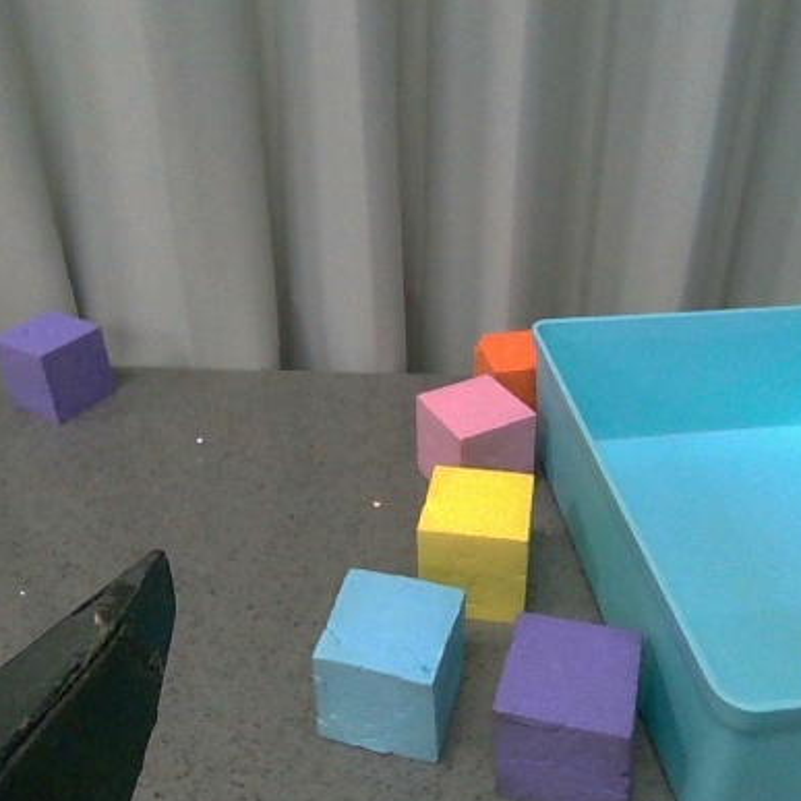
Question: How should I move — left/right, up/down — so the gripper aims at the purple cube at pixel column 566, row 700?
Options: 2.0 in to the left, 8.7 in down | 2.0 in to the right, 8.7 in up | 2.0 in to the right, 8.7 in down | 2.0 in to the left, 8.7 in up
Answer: 2.0 in to the right, 8.7 in down

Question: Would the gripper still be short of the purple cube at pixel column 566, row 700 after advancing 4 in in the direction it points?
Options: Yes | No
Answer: Yes

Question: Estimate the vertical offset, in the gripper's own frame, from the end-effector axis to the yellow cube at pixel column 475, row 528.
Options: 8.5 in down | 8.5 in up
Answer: 8.5 in down

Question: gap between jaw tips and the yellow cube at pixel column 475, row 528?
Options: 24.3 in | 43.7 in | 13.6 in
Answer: 13.6 in

